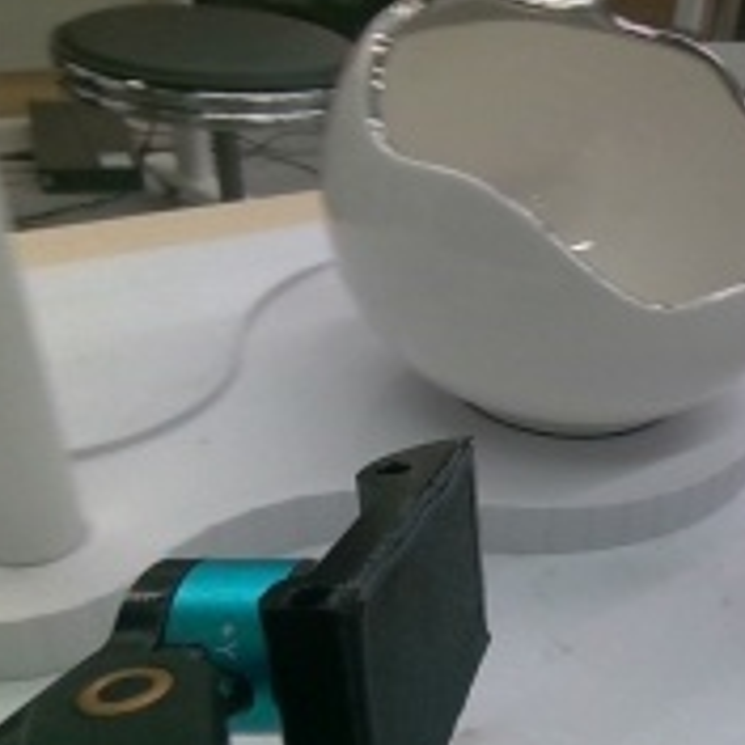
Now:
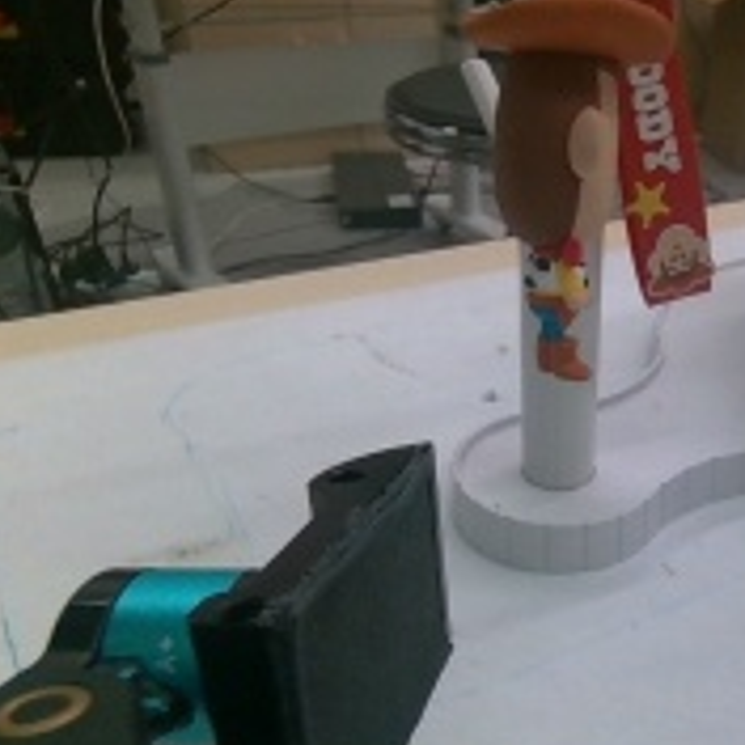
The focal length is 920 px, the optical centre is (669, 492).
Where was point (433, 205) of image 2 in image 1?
[155, 166]
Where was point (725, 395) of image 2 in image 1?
[300, 422]
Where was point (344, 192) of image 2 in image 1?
[45, 149]
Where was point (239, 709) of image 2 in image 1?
on the gripper
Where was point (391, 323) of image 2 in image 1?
out of view
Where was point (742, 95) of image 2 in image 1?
hidden
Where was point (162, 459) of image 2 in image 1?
out of view
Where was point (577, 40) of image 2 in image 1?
out of view
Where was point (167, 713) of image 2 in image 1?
on the gripper
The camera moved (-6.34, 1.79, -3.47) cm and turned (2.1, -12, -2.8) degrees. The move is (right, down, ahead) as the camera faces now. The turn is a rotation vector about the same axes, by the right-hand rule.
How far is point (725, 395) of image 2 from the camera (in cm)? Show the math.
Match in image 1: (300, 422)
Lens distortion: small
Without the rotation = (300, 422) rotated by (-2.1, 12, 2.8) degrees = (512, 447)
Shift in x = 512 - 725 = -213 px
Pixels from centre = 512 - 669 = -157 px
Depth = (focal length × move right - pixels from centre × move ahead) / shift = (920 × (-6.34) - (-157) × (-3.47)) / (-213) = (-5832.8 - 544.79) / (-213) = -6377.59 / (-213) = 29.9 cm
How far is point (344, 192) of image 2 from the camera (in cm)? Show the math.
Match in image 1: (45, 149)
Lens distortion: too large to triangulate
Depth ≈ 207.6 cm
